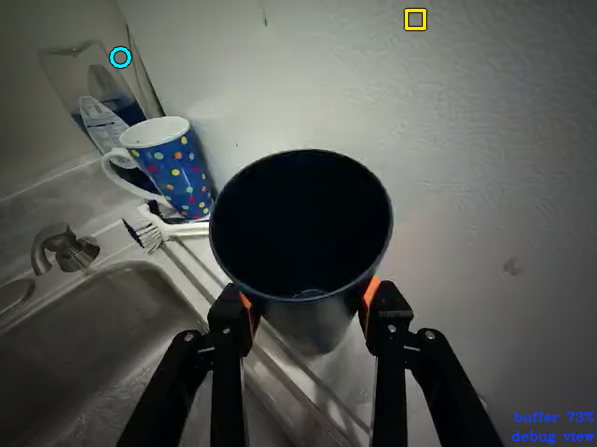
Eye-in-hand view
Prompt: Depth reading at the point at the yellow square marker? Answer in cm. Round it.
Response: Roughly 10 centimetres.

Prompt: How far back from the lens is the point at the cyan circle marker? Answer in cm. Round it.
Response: I'd estimate 31 centimetres.

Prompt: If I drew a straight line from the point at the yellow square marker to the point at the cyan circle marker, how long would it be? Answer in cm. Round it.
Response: Somewhere around 41 centimetres.

